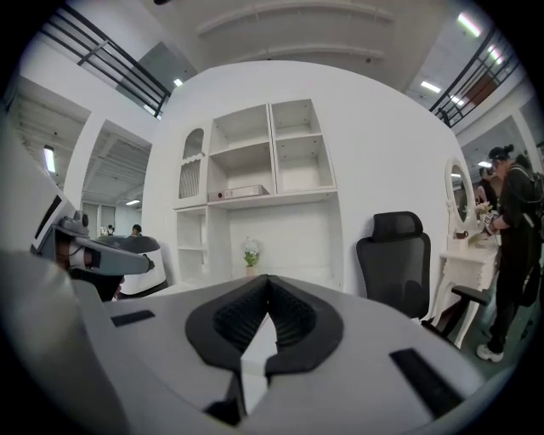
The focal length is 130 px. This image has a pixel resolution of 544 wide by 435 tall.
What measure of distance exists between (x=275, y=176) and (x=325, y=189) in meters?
0.26

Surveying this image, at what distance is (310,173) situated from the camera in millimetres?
848

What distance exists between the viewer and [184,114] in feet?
3.87

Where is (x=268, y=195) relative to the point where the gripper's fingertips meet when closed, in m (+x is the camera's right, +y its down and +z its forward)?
(-0.011, -0.144, 0.529)

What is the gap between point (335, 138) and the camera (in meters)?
0.83

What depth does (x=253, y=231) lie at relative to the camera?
89.5cm

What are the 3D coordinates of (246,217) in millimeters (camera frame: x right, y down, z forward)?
(-178, 28, 913)

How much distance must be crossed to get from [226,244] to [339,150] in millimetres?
1054

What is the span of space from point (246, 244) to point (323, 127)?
2.636 feet

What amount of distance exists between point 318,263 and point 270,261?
32.1 cm

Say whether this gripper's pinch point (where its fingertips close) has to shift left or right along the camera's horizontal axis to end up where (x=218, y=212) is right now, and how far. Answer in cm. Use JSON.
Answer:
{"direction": "left", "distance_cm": 34.1}

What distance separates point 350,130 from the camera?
0.81 m

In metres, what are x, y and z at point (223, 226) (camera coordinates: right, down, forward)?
(-0.332, 0.085, 0.844)

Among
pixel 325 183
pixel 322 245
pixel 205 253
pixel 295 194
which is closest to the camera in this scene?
pixel 295 194

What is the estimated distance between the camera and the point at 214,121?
77.5 cm

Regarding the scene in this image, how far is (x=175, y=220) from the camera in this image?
2.436ft

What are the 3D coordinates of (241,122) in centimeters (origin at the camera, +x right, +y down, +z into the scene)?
(-22.6, -69.1, 83.9)

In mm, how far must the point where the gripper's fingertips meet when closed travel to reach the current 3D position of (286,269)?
795

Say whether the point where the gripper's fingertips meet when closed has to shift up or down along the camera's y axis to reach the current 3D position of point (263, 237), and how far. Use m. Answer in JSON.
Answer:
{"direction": "down", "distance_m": 0.110}

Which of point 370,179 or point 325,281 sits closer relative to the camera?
point 325,281

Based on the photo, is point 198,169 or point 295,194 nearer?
point 295,194

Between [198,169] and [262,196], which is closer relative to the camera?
[262,196]

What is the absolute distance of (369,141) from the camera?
0.77 m

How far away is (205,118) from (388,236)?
1875 mm

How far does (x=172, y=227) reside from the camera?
1.02 meters

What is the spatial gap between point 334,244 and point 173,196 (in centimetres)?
107.4

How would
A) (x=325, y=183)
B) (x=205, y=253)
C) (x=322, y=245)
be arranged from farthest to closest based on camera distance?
1. (x=205, y=253)
2. (x=322, y=245)
3. (x=325, y=183)
